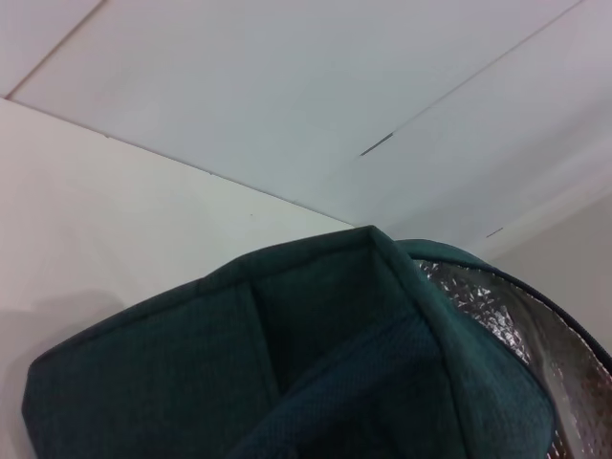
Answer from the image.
farthest of point 601,69 and point 137,169 = Point 601,69
point 128,274 observed depth = 384 mm
lens-to-point 492,243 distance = 1421 mm
point 356,180 or point 158,26 nearer camera = Point 158,26
camera depth of point 410,156 = 739 mm
